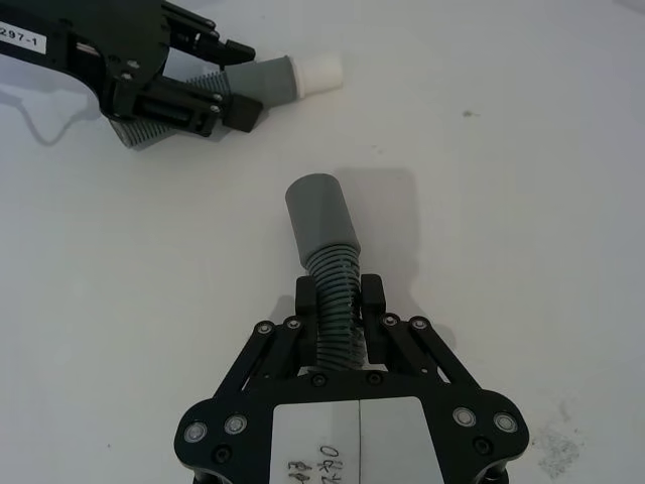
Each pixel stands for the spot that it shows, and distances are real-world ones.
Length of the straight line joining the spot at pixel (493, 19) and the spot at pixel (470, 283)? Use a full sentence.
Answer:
The Euclidean distance from the spot at pixel (493, 19) to the spot at pixel (470, 283) measures 16.7 cm.
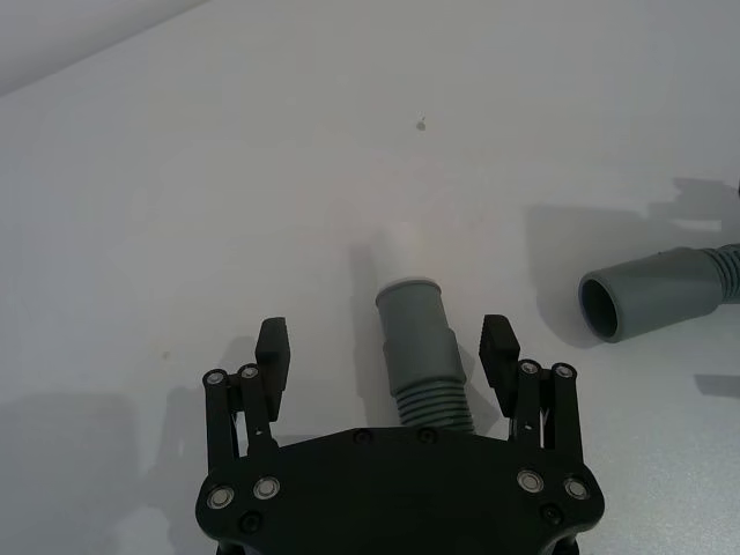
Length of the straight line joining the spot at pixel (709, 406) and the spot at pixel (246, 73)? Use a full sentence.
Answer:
The Euclidean distance from the spot at pixel (709, 406) to the spot at pixel (246, 73) measures 30.4 cm.
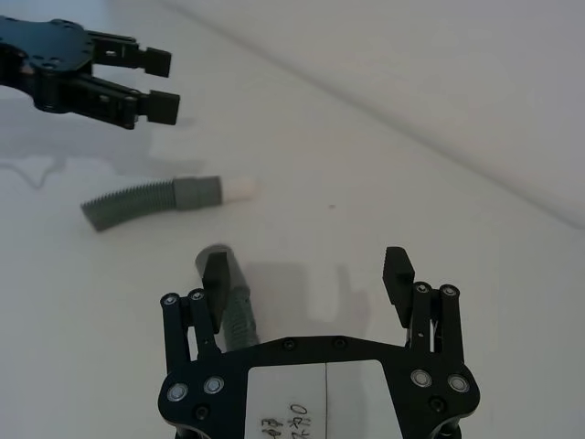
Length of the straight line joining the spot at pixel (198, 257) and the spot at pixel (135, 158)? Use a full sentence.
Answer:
The Euclidean distance from the spot at pixel (198, 257) to the spot at pixel (135, 158) measures 12.1 cm.
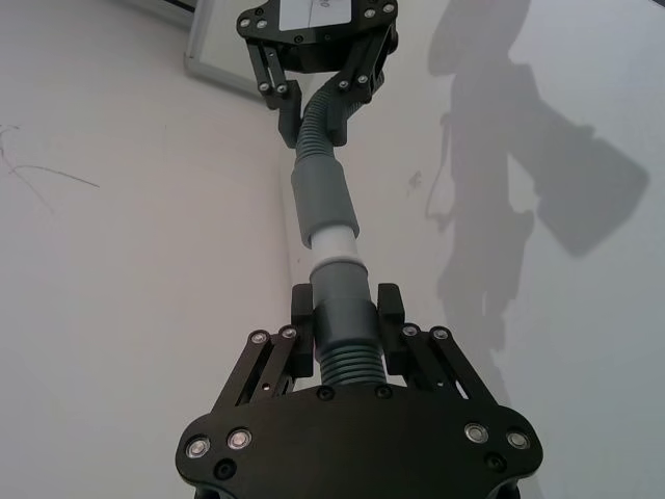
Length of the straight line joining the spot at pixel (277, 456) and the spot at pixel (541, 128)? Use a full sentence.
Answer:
The Euclidean distance from the spot at pixel (277, 456) to the spot at pixel (541, 128) measures 30.0 cm.
